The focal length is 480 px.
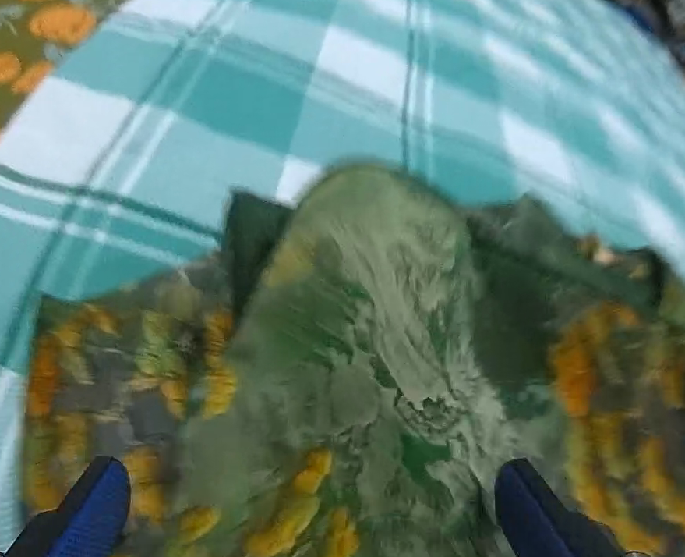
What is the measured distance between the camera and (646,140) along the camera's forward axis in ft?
1.875

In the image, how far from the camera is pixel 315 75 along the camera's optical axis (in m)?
0.317

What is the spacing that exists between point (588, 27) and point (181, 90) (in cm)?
100.2

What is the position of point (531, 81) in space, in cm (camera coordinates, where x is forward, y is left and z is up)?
(47.3, -21.1, 22.2)

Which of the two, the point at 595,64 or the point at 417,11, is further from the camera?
the point at 595,64

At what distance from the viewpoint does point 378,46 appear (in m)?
0.376

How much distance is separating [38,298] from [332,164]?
174 mm

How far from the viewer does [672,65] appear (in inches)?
46.50

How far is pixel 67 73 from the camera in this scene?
0.239 m

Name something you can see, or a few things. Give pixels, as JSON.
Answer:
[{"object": "garment", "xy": [393, 376]}]

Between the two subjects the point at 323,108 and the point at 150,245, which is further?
the point at 323,108

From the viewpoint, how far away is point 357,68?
1.123 ft

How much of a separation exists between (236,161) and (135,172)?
0.176 ft

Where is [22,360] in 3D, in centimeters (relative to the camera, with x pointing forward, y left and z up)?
(15.6, 12.5, -2.9)

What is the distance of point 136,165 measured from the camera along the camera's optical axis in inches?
8.80

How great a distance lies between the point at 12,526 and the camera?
12.1cm

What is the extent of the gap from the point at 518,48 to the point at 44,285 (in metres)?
0.574

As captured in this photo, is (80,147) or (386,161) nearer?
(80,147)
